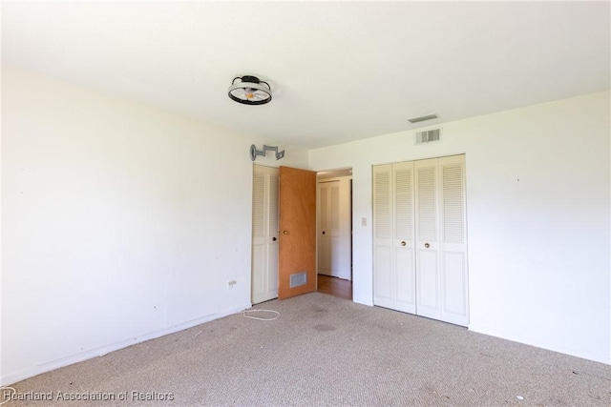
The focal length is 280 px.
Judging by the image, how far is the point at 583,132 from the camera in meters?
2.69

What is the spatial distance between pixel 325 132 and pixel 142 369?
3322mm

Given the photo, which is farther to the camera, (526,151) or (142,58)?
(526,151)

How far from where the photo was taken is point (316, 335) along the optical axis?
10.2ft

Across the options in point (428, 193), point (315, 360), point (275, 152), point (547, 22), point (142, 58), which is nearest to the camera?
point (547, 22)

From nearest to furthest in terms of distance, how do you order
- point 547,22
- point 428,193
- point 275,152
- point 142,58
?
point 547,22
point 142,58
point 428,193
point 275,152

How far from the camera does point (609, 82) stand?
8.04 ft

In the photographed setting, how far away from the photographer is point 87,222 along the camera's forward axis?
261cm

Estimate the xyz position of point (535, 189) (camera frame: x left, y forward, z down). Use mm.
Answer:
(-2358, 2920, -147)

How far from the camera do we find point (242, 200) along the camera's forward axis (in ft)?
13.0

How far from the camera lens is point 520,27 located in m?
1.76

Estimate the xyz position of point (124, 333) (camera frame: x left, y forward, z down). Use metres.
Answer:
(1.79, 2.81, 1.28)

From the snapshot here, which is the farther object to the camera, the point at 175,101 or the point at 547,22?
the point at 175,101

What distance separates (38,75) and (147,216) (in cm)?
147

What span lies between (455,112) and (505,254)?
1650 millimetres

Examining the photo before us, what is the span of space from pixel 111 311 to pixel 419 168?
3.87 m

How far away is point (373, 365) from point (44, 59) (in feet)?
11.8

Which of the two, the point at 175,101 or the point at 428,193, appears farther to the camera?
the point at 428,193

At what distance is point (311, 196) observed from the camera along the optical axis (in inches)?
192

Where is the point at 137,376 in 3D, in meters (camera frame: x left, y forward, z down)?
(1.37, 2.32, 1.41)

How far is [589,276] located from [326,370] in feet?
8.46

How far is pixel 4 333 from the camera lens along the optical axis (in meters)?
2.19

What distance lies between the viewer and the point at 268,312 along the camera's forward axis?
3.84 metres
